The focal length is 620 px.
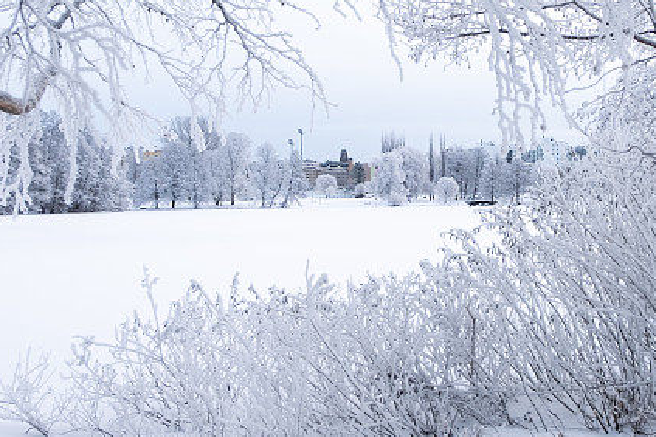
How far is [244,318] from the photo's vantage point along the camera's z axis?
5507 millimetres

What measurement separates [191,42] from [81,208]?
47.6 metres

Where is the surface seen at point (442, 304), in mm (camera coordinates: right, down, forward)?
(966, 709, 5105)

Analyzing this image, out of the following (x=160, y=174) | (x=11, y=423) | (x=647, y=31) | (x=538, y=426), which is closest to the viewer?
(x=647, y=31)

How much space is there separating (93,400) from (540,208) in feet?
13.7

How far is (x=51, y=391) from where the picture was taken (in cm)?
631

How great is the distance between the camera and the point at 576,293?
16.1 ft

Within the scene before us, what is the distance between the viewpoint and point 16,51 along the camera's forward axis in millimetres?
3622

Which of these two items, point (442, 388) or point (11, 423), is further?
point (11, 423)

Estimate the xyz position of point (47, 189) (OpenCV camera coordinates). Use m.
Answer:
(-17.77, -2.01, 42.93)

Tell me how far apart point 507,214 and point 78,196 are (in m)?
45.5

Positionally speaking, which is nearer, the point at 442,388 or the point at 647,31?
the point at 647,31

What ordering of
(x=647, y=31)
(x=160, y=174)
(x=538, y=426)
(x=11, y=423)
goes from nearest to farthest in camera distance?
(x=647, y=31), (x=538, y=426), (x=11, y=423), (x=160, y=174)

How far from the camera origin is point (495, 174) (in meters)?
66.6

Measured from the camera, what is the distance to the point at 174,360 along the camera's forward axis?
5440mm

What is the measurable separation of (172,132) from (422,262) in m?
2.24

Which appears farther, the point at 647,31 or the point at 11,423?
the point at 11,423

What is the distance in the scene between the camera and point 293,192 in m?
70.6

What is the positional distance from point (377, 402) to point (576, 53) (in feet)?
10.9

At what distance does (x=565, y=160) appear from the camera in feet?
17.4

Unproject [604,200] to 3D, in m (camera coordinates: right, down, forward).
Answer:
(2.31, -0.14, 4.89)

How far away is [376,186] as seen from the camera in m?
69.9

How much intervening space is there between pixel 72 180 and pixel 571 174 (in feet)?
12.6
